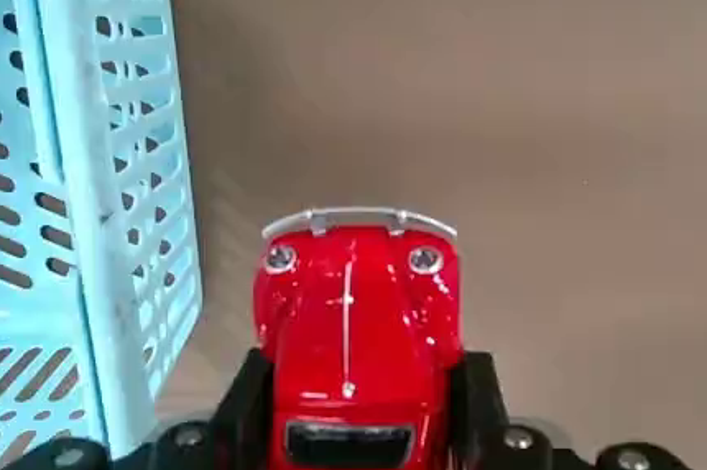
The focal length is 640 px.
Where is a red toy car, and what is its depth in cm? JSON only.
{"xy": [359, 281], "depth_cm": 13.2}
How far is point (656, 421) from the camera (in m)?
0.436
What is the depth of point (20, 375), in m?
0.378
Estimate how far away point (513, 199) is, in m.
0.398
